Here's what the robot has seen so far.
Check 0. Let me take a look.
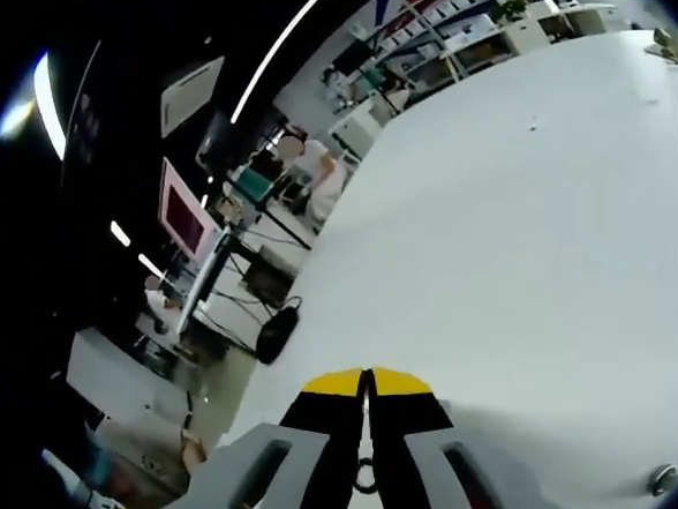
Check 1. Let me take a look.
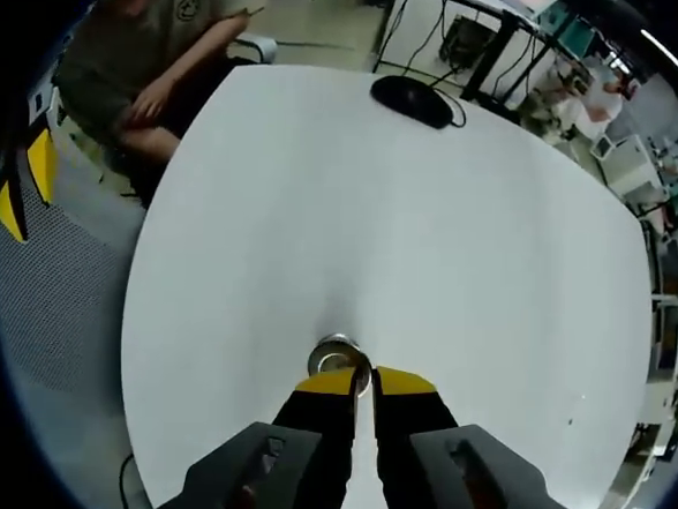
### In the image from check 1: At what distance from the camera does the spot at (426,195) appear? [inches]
about 9.5 inches

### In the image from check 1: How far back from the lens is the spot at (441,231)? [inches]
about 9.1 inches

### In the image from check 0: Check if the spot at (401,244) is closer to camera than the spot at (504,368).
nope

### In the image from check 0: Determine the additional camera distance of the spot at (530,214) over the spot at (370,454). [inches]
about 1.0 inches

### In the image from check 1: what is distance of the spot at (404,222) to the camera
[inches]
about 9.0 inches

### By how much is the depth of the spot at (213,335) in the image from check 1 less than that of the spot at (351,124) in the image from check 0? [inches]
114.9 inches

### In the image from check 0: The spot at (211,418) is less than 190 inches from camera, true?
yep

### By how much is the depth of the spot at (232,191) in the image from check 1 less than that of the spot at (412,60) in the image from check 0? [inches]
136.8 inches

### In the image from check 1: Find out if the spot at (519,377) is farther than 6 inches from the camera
yep

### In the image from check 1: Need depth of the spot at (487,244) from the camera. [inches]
about 9.1 inches

